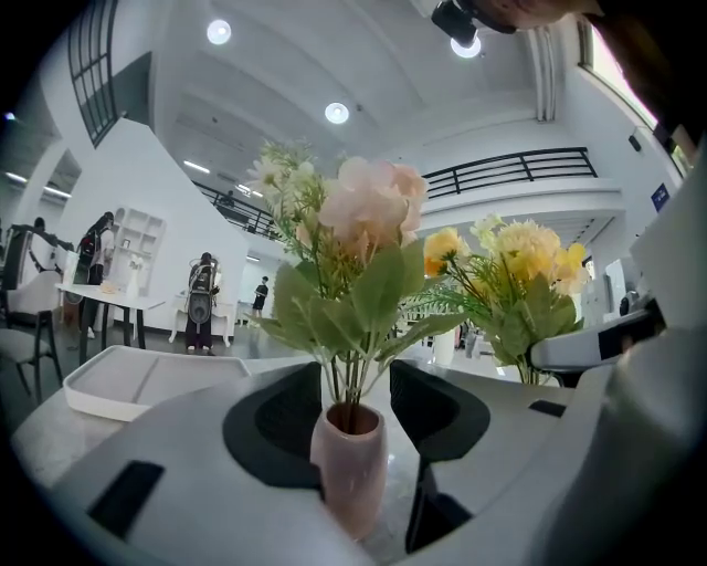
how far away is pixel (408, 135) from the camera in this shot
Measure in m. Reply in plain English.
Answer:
From the viewpoint of this photo, pixel (408, 135) is 3.73 m away.
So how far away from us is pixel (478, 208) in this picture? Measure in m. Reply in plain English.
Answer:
Pixel (478, 208) appears at a camera distance of 1.99 m.
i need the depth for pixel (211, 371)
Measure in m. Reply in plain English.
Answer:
The range from the camera to pixel (211, 371) is 0.27 m.
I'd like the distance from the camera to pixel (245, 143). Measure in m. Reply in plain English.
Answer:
The distance between the lens and pixel (245, 143) is 3.95 m.
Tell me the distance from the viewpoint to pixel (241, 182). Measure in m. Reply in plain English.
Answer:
Pixel (241, 182) lies at roughly 5.43 m from the camera.
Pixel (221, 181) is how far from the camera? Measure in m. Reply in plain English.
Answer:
The camera is separated from pixel (221, 181) by 5.14 m.
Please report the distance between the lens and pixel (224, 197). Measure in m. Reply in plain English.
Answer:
Looking through the camera, pixel (224, 197) is about 3.78 m away.
